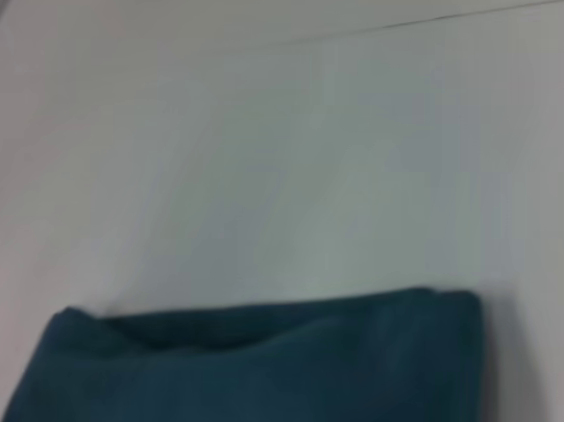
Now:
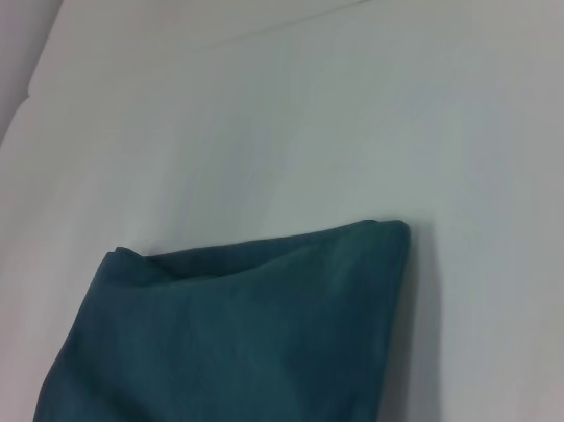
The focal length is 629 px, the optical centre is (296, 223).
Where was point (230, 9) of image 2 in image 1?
[229, 15]
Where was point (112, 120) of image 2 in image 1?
[70, 128]
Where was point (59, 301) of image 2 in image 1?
out of view
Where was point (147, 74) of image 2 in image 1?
[119, 79]
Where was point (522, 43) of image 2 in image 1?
out of view
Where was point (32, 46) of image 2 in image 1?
out of view
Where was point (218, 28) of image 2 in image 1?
[212, 35]
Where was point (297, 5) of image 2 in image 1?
[315, 19]
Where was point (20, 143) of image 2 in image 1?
out of view
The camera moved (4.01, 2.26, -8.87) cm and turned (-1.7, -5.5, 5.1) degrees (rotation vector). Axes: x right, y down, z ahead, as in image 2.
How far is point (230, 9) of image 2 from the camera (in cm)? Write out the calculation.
Same point in image 1: (229, 15)
Lens distortion: small
With the camera's turn undone = (229, 15) rotated by (1.7, 5.5, -5.1) degrees = (270, 0)
Parallax in x = 270 - 230 = 40 px
Pixels from centre = 270 - 296 = -26 px
Depth = (focal length × move right - pixels from centre × move ahead) / parallax = (629 × 4.01 - (-26) × (-8.87)) / 40 = (2522.29 - 230.62) / 40 = 2291.67 / 40 = 57.3 cm
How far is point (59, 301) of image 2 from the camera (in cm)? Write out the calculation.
Same point in image 1: out of view, so can't triangulate
Estimated depth ≈ 57.5 cm
